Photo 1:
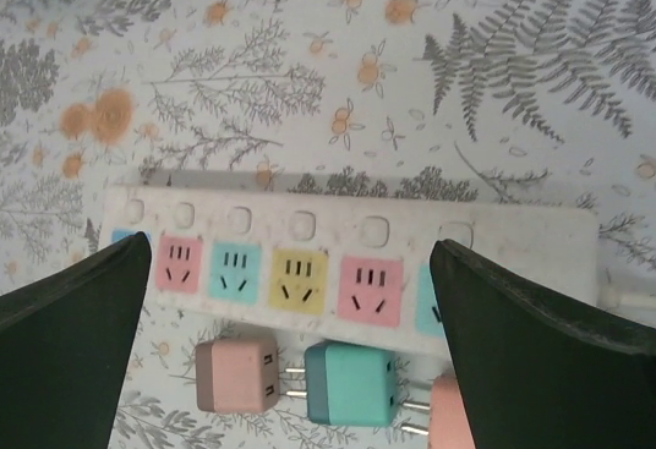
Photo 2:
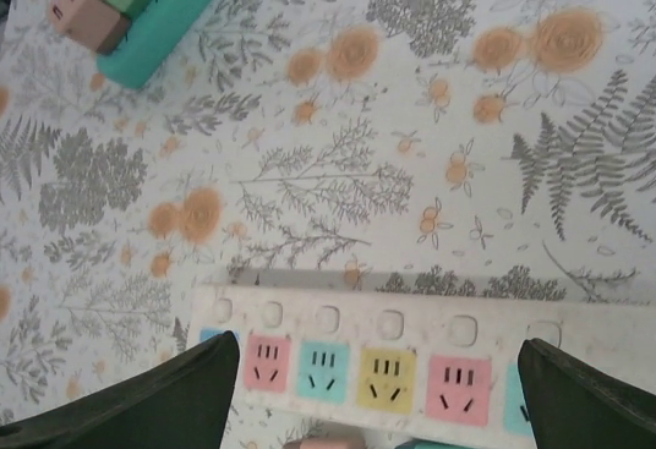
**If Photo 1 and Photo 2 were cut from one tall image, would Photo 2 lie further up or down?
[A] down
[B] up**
[B] up

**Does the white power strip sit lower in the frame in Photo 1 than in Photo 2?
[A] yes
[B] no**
[B] no

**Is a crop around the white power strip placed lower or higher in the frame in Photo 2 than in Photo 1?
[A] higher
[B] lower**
[B] lower

